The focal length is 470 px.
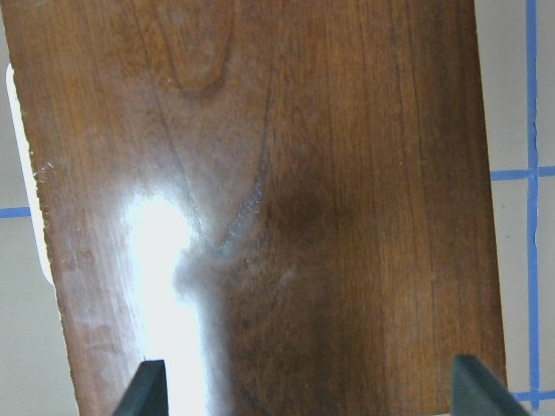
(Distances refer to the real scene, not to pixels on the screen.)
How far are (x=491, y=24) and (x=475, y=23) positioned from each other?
238 mm

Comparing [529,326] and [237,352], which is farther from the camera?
[529,326]

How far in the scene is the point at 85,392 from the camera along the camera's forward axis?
0.280 meters

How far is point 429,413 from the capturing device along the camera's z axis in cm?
28.2

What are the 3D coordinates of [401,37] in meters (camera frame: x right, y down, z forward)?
(0.068, -0.094, 0.256)

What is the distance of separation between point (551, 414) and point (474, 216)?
1.216 ft

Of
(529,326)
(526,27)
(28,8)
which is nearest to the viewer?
(28,8)

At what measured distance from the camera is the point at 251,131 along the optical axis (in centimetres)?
26.2

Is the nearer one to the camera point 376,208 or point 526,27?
point 376,208

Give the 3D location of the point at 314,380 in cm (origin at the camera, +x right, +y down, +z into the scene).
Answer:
(2.2, 10.3, 28.0)

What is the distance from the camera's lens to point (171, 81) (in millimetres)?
258

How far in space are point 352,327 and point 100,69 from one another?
20.6 cm

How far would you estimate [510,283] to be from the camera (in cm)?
48.8

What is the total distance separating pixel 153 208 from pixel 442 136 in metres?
0.169

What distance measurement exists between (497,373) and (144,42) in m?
0.278

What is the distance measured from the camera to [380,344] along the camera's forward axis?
278 mm

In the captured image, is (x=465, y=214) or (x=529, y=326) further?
(x=529, y=326)

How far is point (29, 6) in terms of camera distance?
253mm

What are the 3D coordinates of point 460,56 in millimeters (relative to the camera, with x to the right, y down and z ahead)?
(101, -83, 257)

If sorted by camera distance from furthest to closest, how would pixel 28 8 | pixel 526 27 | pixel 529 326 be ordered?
pixel 529 326, pixel 526 27, pixel 28 8

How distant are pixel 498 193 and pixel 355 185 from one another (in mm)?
276

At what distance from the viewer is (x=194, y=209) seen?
0.877ft

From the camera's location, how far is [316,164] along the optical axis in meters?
0.264
